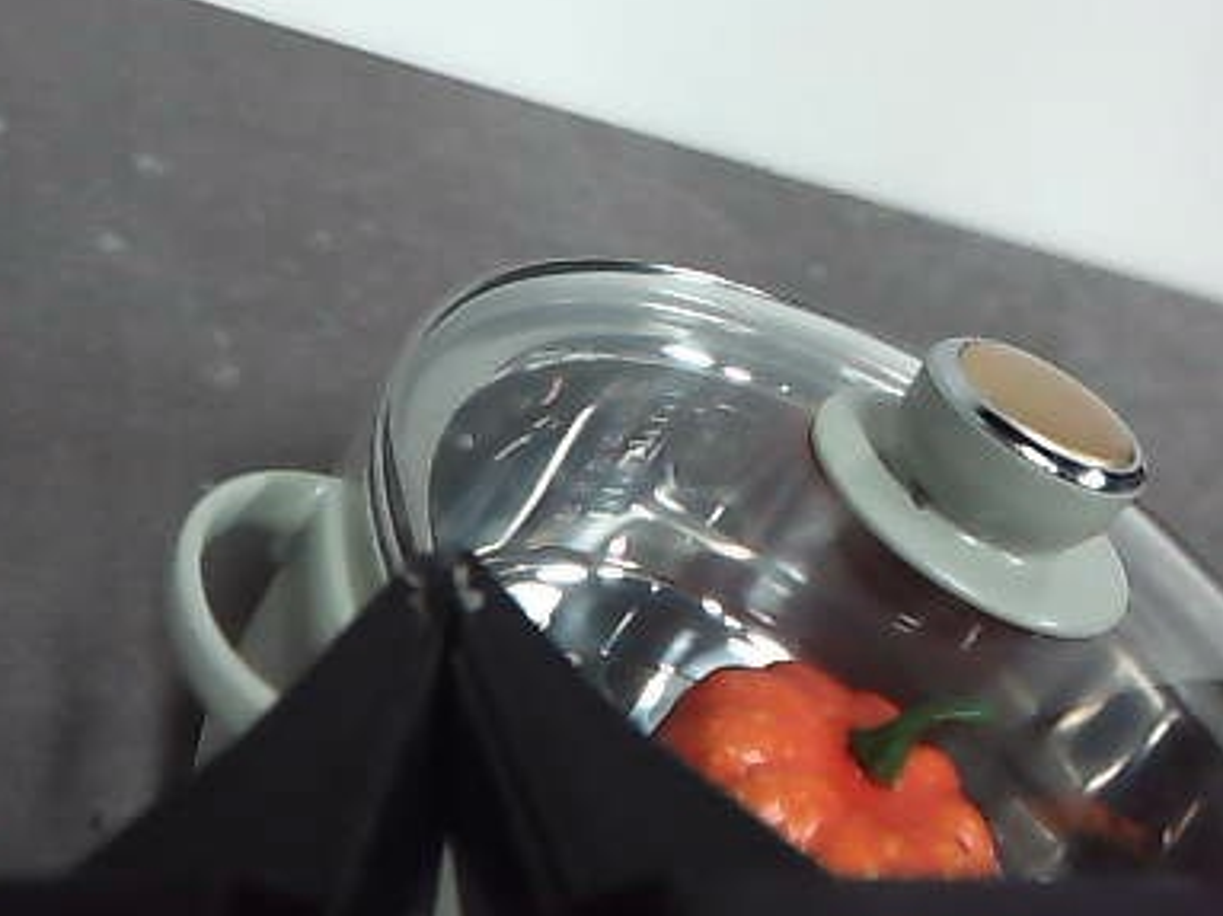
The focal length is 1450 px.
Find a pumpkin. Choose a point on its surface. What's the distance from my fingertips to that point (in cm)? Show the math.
Where the fingertips would meet: pixel (441, 601), depth ≈ 13.3 cm
Pumpkin: pixel (825, 767), depth ≈ 31.6 cm
Forward = object depth − fingertip depth = 31.6 − 13.3 = 18.3 cm
Right of the fingertips ≈ 8.3 cm
Down from the fingertips ≈ 7.3 cm
Total distance = √(forward² + right² + down²) = √(18.3² + 8.3² + 7.3²) = 21.4 cm
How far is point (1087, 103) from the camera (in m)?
0.955
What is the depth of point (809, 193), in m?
0.937
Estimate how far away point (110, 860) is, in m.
0.081
